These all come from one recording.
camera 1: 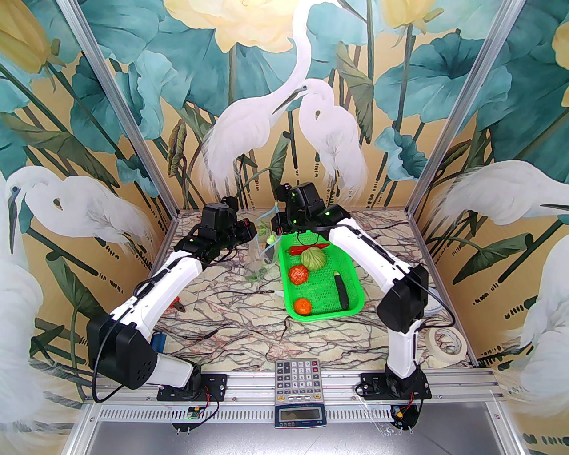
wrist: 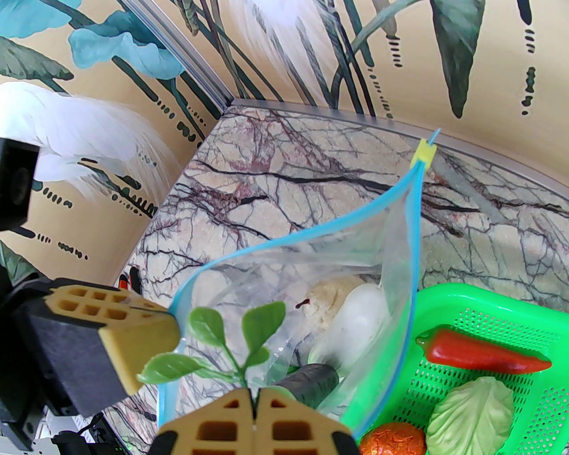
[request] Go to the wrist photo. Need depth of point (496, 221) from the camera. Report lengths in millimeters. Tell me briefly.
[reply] The camera's distance to point (496, 221) comes out to 282 millimetres.
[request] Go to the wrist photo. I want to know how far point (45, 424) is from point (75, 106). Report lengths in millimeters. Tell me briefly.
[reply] Going straight from point (45, 424) to point (75, 106) covers 835 millimetres.
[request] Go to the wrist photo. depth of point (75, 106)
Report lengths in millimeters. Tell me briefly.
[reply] Point (75, 106) is at a depth of 440 millimetres.
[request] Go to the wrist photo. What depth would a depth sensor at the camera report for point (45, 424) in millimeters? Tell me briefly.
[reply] The scene depth at point (45, 424) is 523 millimetres.
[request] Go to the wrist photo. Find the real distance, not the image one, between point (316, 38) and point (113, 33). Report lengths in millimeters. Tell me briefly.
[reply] The distance separating point (316, 38) and point (113, 33) is roughly 385 millimetres.
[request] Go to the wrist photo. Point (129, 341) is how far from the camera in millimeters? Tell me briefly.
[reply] Along the camera's viewing axis, point (129, 341) is 105 millimetres out.
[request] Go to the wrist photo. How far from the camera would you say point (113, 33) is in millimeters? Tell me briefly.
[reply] In camera coordinates, point (113, 33) has a depth of 427 millimetres.
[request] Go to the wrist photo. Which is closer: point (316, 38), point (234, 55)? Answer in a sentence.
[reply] Of point (316, 38) and point (234, 55), the lower depth value goes to point (316, 38).
